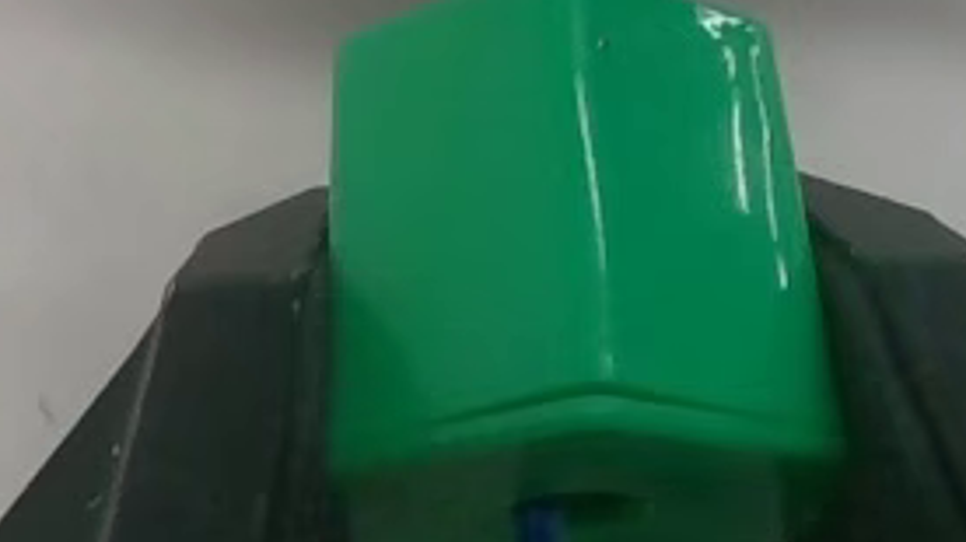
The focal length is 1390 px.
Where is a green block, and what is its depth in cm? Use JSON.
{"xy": [575, 312], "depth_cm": 7.0}
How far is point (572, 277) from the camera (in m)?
0.07
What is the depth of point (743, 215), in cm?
7.8
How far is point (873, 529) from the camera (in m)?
0.07
